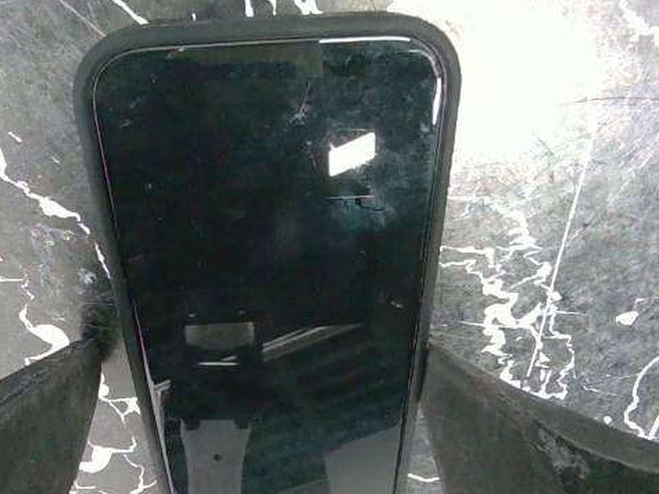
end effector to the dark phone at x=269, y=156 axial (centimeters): 1
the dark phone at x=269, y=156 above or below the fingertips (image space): above
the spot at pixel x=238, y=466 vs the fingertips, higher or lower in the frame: lower
